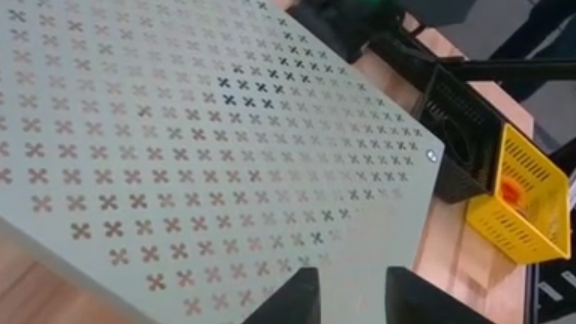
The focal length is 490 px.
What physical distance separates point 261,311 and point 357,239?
0.167 m

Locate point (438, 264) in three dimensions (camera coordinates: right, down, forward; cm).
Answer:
(15.2, 10.3, 47.5)

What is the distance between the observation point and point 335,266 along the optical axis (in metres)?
0.223

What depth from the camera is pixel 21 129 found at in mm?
187

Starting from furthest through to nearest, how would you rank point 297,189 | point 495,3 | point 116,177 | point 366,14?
1. point 495,3
2. point 366,14
3. point 297,189
4. point 116,177

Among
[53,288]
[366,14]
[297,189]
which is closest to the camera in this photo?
[297,189]

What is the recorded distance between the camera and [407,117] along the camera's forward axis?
32.7 cm

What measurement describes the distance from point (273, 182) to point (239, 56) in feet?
0.267

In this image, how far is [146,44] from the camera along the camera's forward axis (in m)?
0.244

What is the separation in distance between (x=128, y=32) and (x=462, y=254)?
40.4cm

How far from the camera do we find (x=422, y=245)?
479 mm

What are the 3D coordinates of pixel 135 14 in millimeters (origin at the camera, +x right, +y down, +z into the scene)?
(-75, -73, 252)

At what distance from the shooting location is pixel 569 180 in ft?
1.971

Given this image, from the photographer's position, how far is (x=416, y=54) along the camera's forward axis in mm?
635

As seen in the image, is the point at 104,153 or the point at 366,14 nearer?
the point at 104,153

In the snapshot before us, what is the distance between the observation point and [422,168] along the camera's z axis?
0.997 ft

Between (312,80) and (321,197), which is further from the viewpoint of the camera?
(312,80)

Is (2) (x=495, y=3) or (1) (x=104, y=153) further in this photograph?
(2) (x=495, y=3)

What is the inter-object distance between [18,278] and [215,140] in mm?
154

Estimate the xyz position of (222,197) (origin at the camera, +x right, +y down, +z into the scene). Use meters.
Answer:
(-0.028, 0.016, 0.214)

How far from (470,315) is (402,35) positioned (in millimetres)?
642

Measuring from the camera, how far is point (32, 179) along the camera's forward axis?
178 mm

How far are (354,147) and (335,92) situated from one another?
0.042 metres
